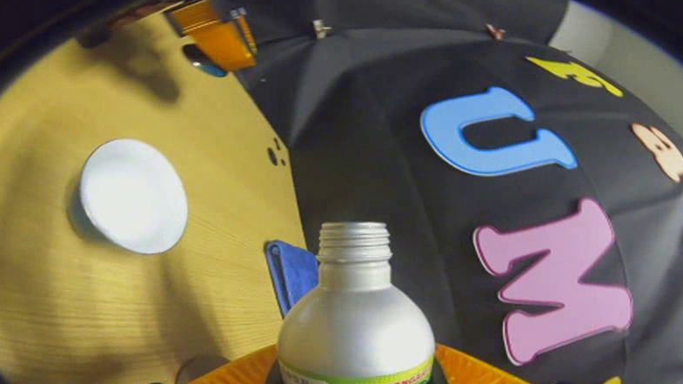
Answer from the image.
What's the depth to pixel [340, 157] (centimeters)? 63.1cm
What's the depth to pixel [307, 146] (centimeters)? 66.0cm
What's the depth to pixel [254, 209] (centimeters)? 41.5cm
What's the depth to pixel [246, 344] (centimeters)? 23.7cm
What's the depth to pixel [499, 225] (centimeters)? 46.6cm
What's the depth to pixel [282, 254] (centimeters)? 40.6cm
